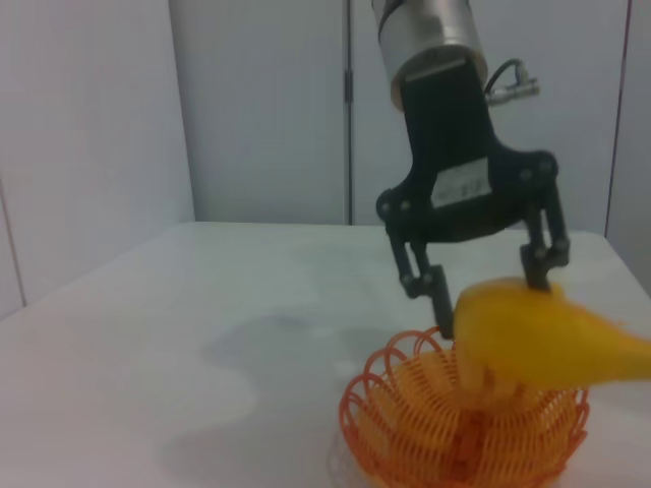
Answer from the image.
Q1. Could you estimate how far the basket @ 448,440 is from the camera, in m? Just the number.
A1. 0.361

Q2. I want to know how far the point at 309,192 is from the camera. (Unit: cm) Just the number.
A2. 90.1

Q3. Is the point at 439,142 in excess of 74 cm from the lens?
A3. No

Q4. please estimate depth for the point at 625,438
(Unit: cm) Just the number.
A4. 37.4

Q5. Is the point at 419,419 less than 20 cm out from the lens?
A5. No

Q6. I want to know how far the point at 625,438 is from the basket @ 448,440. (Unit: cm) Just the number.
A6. 10.9

